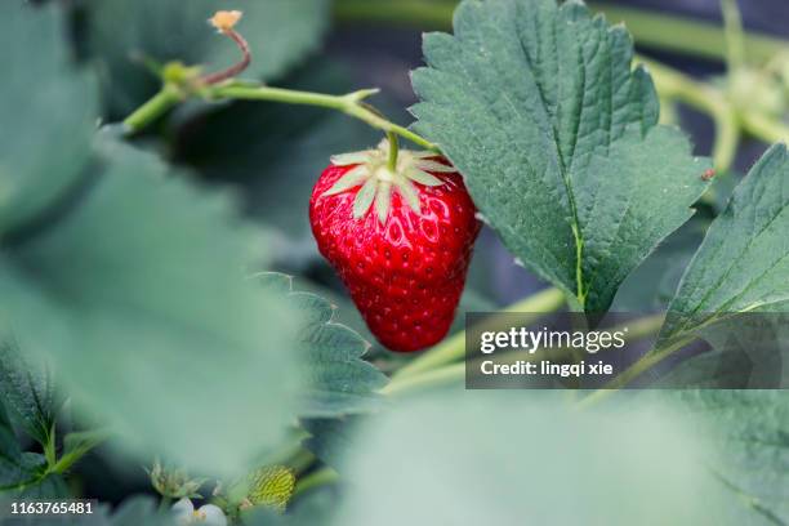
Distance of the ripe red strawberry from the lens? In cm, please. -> 31.8 centimetres
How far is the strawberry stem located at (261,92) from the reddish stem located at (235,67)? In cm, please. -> 0.9 centimetres
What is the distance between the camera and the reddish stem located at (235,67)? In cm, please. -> 31.1 centimetres
